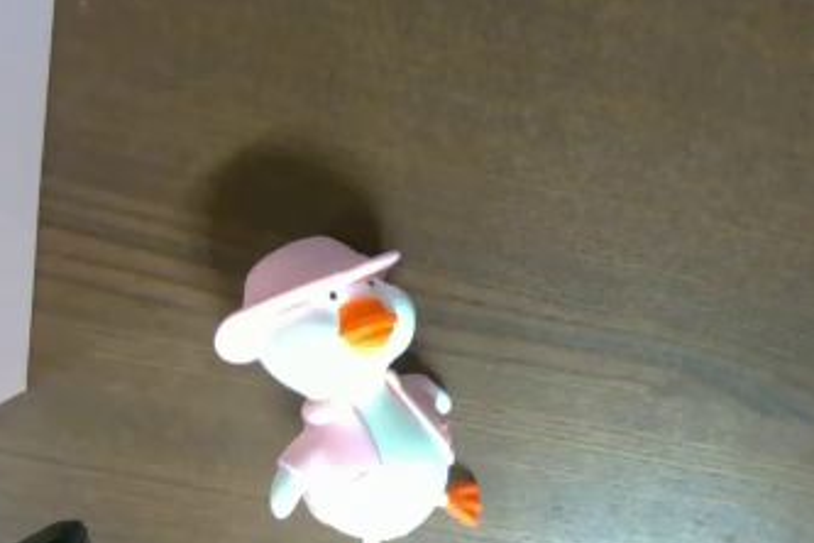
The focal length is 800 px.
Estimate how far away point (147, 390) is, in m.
0.297
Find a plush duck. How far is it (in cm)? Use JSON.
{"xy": [321, 324], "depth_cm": 24.9}
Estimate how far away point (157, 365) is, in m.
0.296
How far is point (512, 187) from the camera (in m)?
0.298
